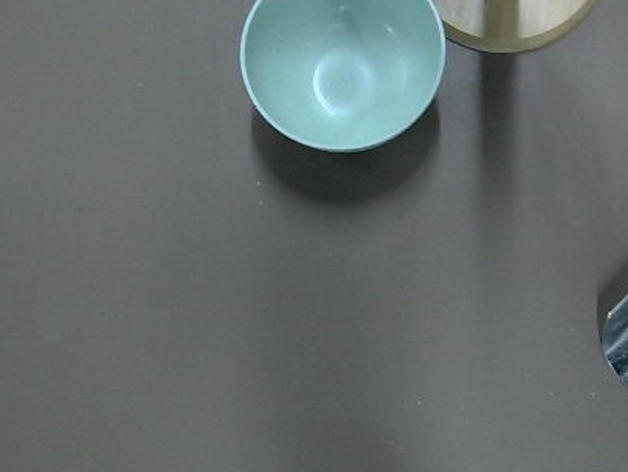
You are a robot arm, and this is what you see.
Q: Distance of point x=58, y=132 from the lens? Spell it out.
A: Five hundred forty-seven millimetres
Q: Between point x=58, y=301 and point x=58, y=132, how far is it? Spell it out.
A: One hundred twenty-five millimetres
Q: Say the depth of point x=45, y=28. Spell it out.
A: Five hundred sixty-two millimetres
